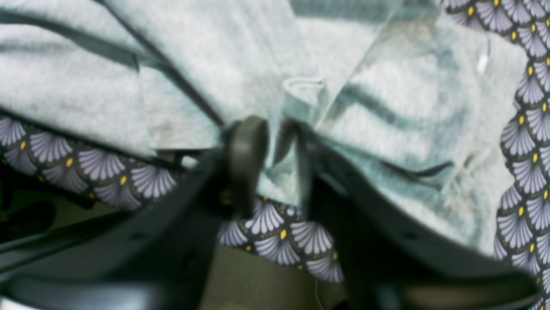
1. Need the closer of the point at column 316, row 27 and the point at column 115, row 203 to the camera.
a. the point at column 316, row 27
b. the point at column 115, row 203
a
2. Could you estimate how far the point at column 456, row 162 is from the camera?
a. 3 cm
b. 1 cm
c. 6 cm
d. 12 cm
d
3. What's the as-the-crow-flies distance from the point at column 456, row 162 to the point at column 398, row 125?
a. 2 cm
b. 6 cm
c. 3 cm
c
